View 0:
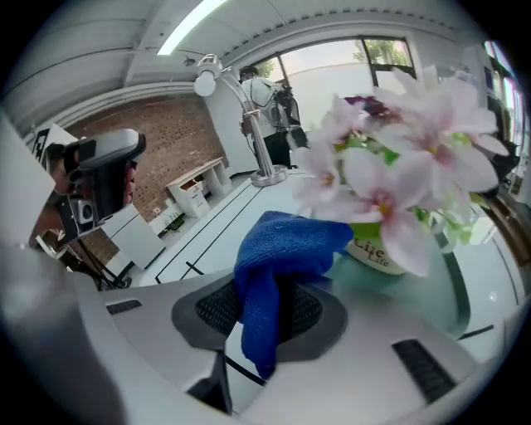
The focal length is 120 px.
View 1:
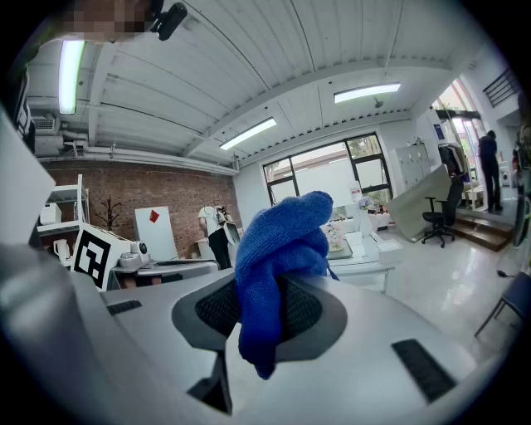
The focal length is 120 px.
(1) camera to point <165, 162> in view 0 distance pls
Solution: about 7 feet
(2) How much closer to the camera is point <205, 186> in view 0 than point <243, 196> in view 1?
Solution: 5 feet
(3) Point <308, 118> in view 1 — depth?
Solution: about 8 feet
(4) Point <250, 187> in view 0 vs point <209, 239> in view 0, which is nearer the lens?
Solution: point <209, 239> in view 0
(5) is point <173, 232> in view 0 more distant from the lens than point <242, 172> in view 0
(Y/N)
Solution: N
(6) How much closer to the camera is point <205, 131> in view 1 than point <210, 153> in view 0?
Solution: 3 feet
